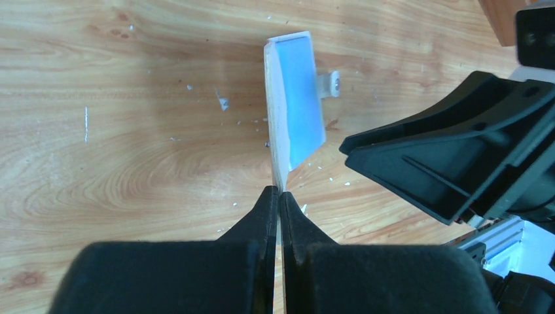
Question: How much distance separates the camera from the spot at pixel [125, 182]?
Answer: 197 mm

Question: How distant is the spot at pixel [476, 176] from the spot at pixel [455, 116]?
Answer: 49 mm

Question: How far off is the spot at pixel [455, 116] from whoever took this picture?
Answer: 201 mm

